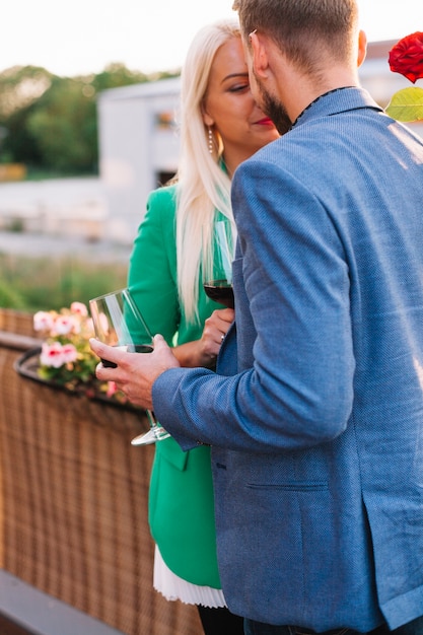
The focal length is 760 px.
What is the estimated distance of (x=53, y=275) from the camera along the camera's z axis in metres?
8.96

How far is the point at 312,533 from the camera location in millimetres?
1066

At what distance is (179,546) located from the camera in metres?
1.50

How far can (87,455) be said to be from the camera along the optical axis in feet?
7.63

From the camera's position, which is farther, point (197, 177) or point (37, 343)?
point (37, 343)

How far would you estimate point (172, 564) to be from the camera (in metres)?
1.50

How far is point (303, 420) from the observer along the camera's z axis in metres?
0.94

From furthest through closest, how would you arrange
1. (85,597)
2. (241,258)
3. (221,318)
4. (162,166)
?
(162,166) > (85,597) > (221,318) > (241,258)

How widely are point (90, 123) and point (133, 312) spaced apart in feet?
208

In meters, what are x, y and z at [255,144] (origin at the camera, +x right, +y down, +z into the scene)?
(0.09, -0.36, 1.58)

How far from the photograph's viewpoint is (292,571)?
1.09 metres

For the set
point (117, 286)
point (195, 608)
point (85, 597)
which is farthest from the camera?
point (117, 286)

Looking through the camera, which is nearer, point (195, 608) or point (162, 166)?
point (195, 608)

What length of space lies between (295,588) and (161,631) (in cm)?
129

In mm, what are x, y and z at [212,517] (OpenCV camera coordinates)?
(2, 393, 1496)

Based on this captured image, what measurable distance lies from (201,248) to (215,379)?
478 mm

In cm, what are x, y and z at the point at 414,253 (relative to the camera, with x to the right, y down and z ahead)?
(28, -9, 105)

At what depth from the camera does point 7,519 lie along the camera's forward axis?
2.75 metres

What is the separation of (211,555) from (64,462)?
1.05 metres

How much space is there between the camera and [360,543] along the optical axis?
104 centimetres

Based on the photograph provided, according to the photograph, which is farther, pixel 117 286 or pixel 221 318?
pixel 117 286

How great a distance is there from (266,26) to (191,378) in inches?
19.9

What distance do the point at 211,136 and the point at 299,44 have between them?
0.58 meters
